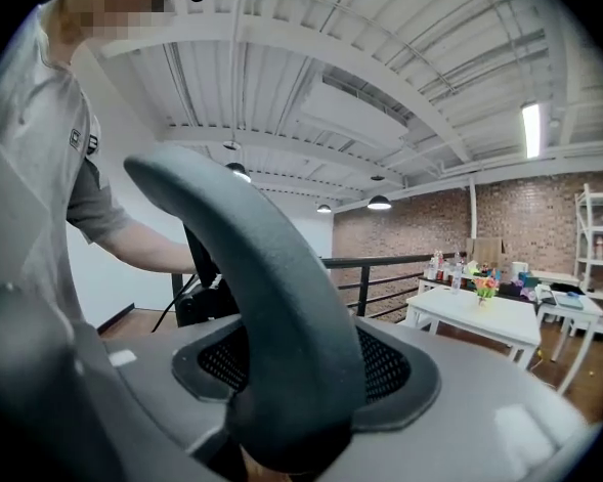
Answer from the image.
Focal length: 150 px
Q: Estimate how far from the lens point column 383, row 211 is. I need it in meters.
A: About 4.570 meters
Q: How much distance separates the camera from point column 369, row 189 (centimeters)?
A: About 522.0 centimeters
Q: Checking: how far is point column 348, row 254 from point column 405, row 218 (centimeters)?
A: About 281.5 centimeters
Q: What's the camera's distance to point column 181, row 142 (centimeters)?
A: About 204.5 centimeters
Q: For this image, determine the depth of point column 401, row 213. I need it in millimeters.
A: About 3906 millimeters
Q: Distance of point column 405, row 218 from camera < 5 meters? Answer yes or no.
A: Yes
